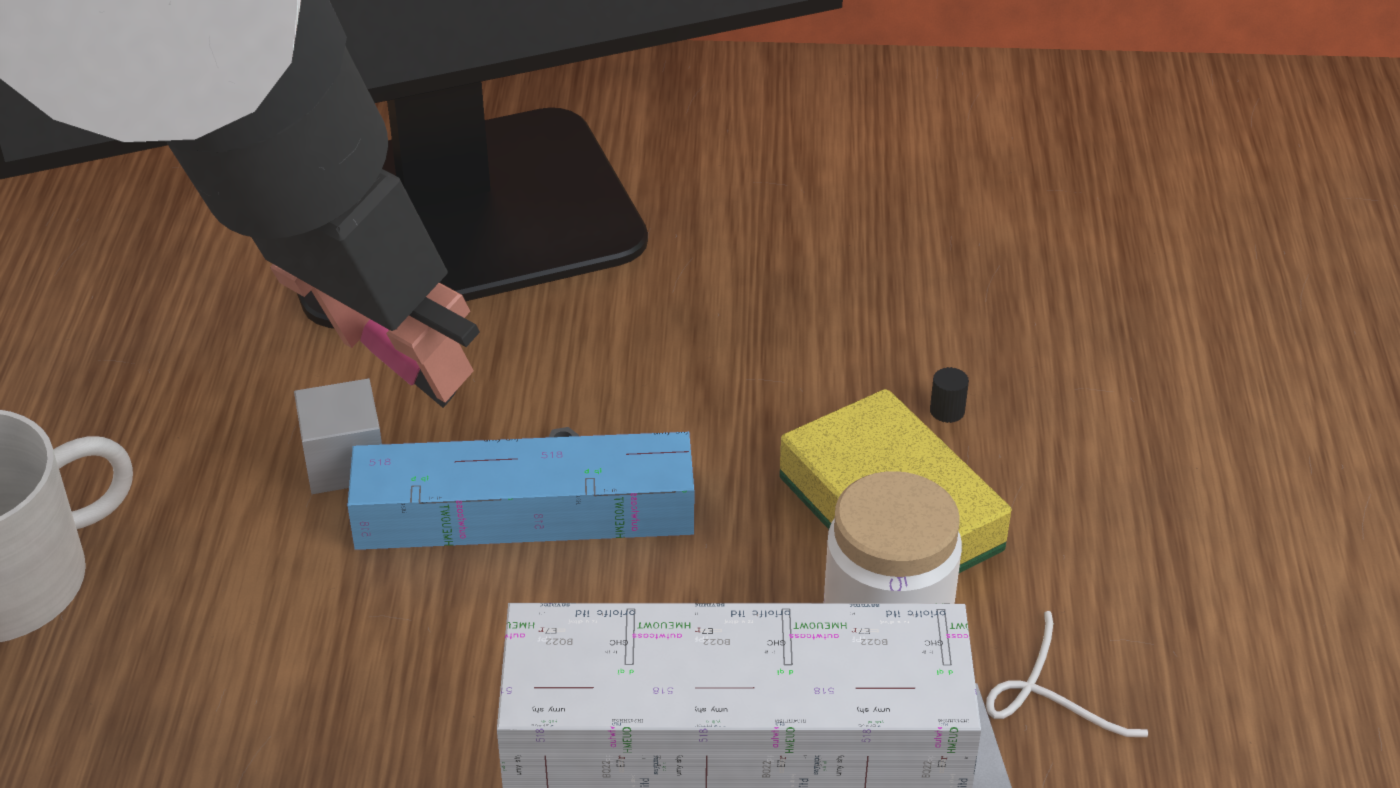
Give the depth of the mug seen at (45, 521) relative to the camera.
I'd estimate 103 centimeters.
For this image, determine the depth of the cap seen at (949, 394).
116 centimeters or so.
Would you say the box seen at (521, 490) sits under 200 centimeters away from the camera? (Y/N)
Y
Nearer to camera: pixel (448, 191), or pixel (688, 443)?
Pixel (688, 443) is closer to the camera.
